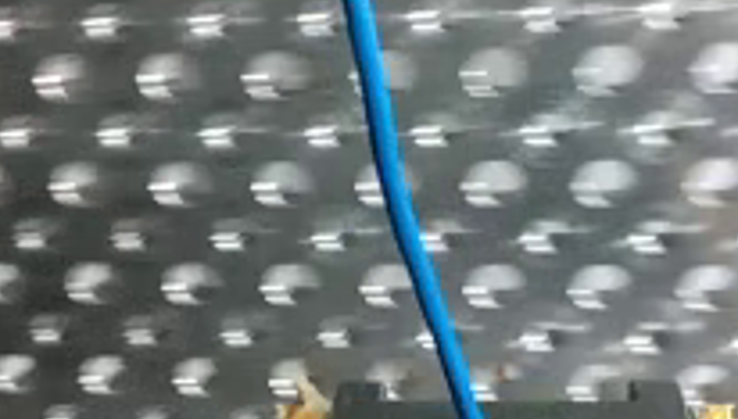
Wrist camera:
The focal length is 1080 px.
The range from the camera to the surface at (148, 234) is 8.5in.
The surface at (137, 295) lies at roughly 8.6in from the camera.
The estimated distance from the surface at (574, 73) to the surface at (370, 367) is 2.8in.
In the real scene, the surface at (148, 234) and the surface at (191, 76) are separated by 1.3in, point to point.
The camera sees the surface at (574, 73) at a depth of 7.4in.
The range from the camera to the surface at (191, 76) is 8.0in.
